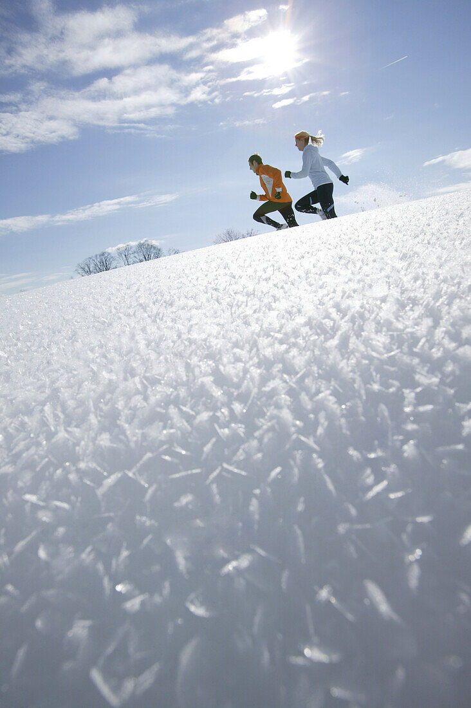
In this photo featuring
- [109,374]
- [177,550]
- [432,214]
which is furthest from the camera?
[432,214]

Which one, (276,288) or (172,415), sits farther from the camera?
(276,288)

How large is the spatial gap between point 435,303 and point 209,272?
47.8 inches

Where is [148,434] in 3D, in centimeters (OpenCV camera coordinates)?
(-13, 12, 57)

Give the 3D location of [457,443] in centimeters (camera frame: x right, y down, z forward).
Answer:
(26, 11, 46)

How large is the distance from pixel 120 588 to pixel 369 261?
1.04 meters

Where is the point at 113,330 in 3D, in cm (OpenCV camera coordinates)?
(-35, -7, 110)

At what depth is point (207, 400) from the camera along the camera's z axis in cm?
62

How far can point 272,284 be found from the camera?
1.19m

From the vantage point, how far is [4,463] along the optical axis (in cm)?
59

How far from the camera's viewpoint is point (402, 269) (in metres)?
0.99

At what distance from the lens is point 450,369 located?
57 centimetres

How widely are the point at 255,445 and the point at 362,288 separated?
22.4 inches

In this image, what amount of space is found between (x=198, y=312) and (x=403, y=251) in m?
0.64

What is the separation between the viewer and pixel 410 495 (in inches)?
16.8

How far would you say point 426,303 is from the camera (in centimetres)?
76

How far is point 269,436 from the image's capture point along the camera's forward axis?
20.6 inches

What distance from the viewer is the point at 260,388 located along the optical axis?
24.3 inches

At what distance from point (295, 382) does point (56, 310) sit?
4.87 feet

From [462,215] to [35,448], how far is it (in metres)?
1.75

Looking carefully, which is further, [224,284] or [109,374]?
[224,284]

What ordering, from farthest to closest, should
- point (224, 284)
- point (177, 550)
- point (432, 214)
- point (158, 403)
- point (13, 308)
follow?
1. point (13, 308)
2. point (432, 214)
3. point (224, 284)
4. point (158, 403)
5. point (177, 550)
